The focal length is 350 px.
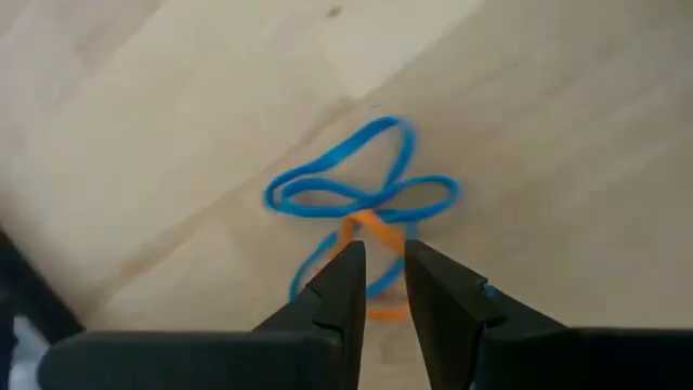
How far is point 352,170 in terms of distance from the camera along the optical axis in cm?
16.4

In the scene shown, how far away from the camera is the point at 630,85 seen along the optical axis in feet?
0.46

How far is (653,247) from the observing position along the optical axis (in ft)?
0.49

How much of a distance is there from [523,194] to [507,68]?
2.14 inches

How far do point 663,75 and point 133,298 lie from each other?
0.28 metres

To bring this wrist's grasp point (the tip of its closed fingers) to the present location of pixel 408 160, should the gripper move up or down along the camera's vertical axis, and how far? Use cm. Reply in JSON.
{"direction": "up", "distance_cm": 3.6}

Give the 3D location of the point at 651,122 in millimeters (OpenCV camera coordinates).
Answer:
(123, -31, 142)

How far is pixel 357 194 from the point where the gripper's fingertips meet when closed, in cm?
5.8

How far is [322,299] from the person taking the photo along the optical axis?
6.7 cm

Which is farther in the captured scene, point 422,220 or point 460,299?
point 422,220

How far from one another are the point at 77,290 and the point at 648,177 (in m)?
0.30

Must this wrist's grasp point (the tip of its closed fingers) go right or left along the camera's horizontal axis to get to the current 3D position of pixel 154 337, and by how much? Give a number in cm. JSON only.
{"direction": "left", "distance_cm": 3.0}

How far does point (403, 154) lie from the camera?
0.16 meters

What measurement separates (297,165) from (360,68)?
53mm

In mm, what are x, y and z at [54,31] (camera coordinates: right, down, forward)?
(-147, -83, 173)

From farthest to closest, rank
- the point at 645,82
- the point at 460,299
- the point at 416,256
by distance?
the point at 645,82, the point at 416,256, the point at 460,299

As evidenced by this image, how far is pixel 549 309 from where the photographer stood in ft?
0.54

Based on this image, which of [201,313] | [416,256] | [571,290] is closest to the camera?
[416,256]

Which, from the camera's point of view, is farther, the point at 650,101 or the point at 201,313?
the point at 201,313

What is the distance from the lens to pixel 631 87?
14.0 centimetres

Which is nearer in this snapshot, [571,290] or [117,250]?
[571,290]

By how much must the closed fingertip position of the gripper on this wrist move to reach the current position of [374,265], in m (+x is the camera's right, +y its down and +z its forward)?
(0.002, 0.014, 0.061)

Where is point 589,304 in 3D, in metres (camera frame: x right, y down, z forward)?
(0.111, 0.049, 0.160)

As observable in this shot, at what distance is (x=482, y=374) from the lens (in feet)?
0.18

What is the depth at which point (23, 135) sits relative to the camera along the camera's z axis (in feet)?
0.62

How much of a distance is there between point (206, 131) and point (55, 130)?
0.284 feet
